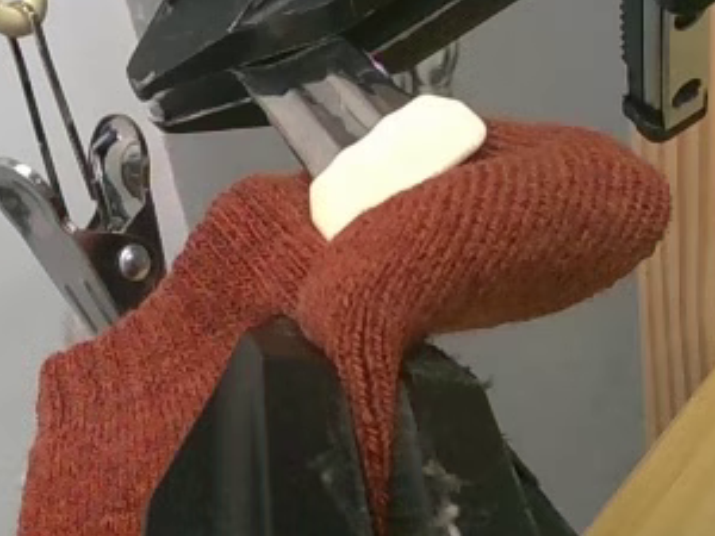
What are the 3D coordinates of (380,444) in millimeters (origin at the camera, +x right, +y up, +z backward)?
(2, -14, -74)

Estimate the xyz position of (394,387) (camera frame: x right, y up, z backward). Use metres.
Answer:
(0.003, -0.010, -0.078)

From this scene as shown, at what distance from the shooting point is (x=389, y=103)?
0.112 meters

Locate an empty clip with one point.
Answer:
[127, 256]

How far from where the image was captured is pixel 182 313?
117mm

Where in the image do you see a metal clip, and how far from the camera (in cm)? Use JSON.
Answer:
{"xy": [308, 108], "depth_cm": 11.6}

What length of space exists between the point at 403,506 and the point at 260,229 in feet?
0.165

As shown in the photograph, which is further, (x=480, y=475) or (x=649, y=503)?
(x=649, y=503)

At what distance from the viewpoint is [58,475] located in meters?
0.110

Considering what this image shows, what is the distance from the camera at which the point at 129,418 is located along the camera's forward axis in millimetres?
112

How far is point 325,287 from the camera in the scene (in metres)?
0.083

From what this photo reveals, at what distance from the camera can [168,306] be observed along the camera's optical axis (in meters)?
0.118

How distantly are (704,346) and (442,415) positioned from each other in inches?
15.17

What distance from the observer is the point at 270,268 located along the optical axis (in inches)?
4.35

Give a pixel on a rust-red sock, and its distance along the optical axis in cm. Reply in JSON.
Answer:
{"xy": [201, 322], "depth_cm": 11.6}

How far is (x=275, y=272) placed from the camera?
0.110m

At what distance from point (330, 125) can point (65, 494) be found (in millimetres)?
54
